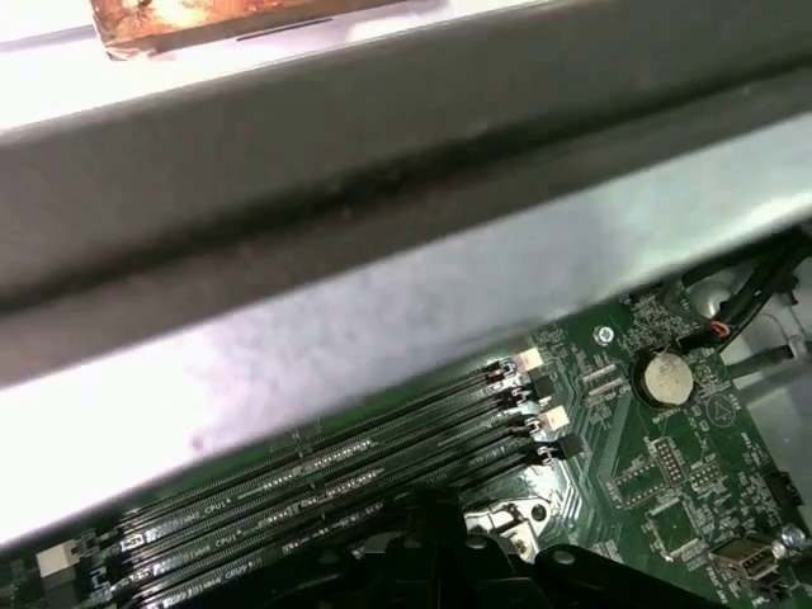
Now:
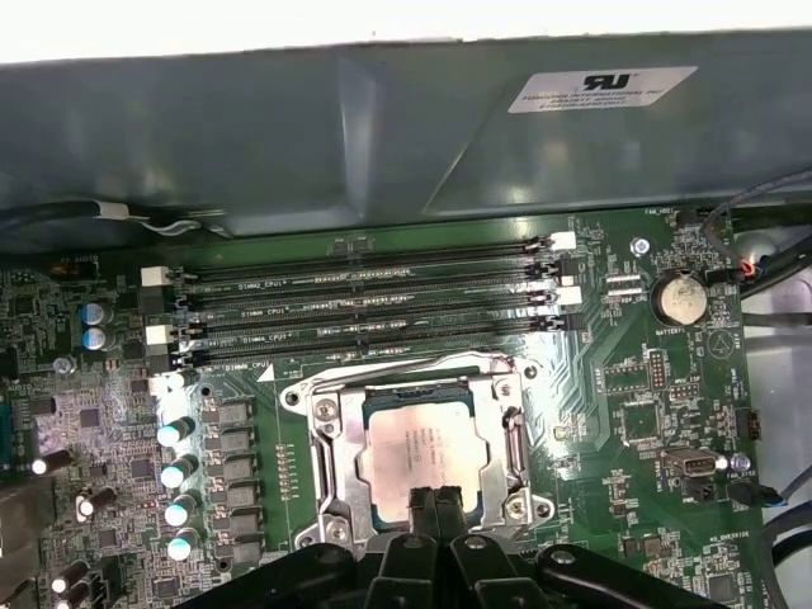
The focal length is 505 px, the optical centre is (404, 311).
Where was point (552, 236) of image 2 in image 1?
[514, 358]
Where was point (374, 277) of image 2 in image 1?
[332, 461]
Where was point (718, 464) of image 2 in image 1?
[777, 553]
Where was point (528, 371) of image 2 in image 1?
[535, 511]
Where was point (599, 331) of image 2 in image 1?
[595, 439]
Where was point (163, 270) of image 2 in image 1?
[67, 547]
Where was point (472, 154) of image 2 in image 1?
hidden
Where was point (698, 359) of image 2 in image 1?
[705, 435]
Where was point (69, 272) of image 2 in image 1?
out of view
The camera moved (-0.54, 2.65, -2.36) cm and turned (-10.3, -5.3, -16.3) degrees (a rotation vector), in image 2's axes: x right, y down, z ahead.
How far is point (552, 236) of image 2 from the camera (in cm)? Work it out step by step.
Match in image 1: (514, 358)
Lens distortion: small
Corrected for the turn = (514, 358) rotated by (10.3, 5.3, 16.3) degrees = (558, 304)
Parallax in y = 304 - 236 = 68 px
Pixels from centre = 304 - 311 = -7 px
Depth = (focal length * move down - pixels from centre * move ahead) / parallax = (505 * 2.65 - (-7) * (-2.36)) / 68 = (1338.25 - 16.52) / 68 = 1321.73 / 68 = 19.4 cm
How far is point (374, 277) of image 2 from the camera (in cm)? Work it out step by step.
Match in image 1: (332, 461)
Lens distortion: small
Corrected for the turn = (332, 461) rotated by (10.3, 5.3, 16.3) degrees = (355, 348)
Parallax in y = 348 - 277 = 71 px
Pixels from centre = 348 - 311 = 37 px
Depth = (focal length * move down - pixels from centre * move ahead) / parallax = (505 * 2.65 - 37 * (-2.36)) / 71 = (1338.25 - (-87.32)) / 71 = 1425.57 / 71 = 20.1 cm
